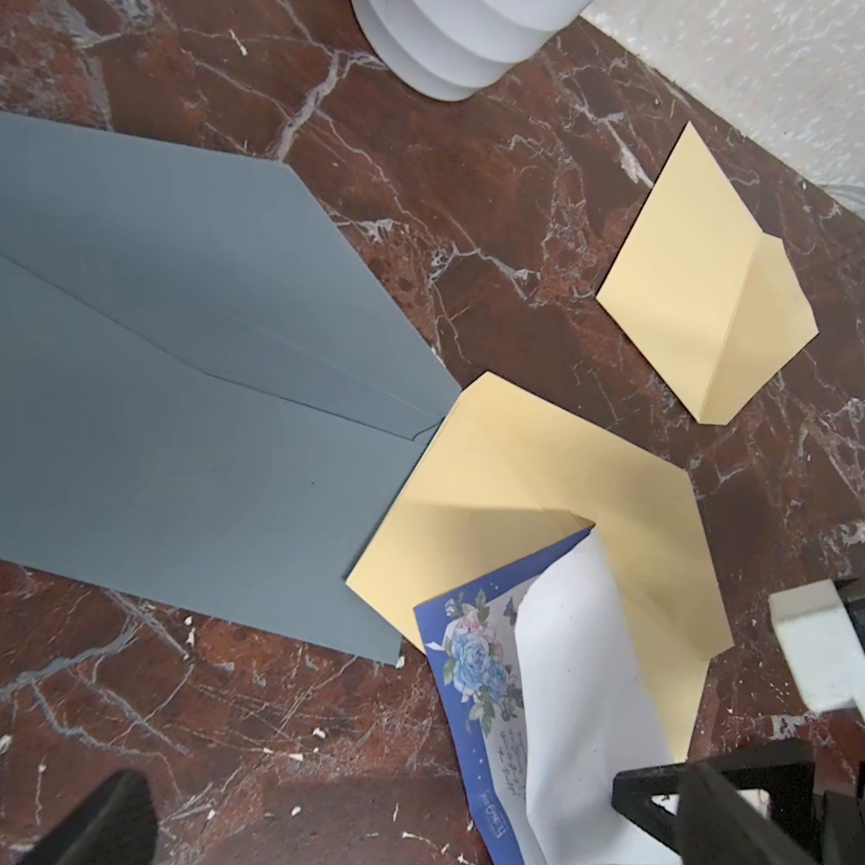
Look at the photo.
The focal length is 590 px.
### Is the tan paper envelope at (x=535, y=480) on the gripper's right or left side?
right

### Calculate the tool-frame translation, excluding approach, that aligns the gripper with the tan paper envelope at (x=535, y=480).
right 63 mm / down 59 mm

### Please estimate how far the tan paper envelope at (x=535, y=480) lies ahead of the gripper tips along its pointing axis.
212 mm

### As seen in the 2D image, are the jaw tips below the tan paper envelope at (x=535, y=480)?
yes

